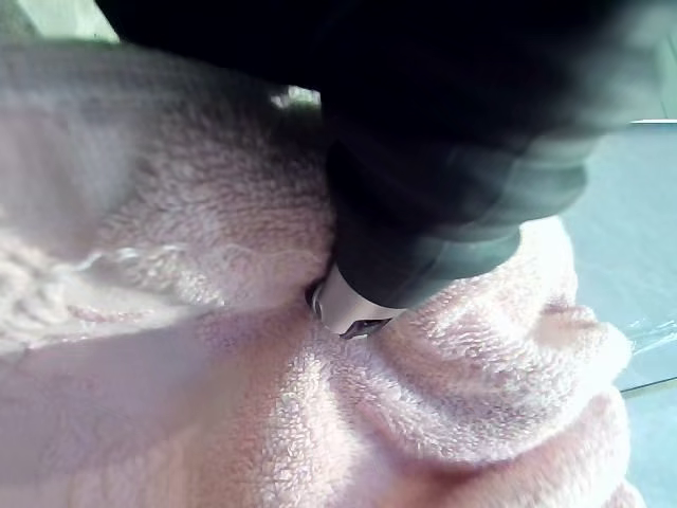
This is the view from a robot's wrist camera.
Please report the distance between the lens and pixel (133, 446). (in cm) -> 10.8 cm.
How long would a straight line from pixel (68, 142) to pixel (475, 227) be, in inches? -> 3.8 in.
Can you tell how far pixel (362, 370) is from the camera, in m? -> 0.097 m.
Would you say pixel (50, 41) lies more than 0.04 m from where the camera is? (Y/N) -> Y.
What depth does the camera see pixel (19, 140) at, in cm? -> 7.2 cm.
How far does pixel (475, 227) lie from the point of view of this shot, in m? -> 0.064 m.
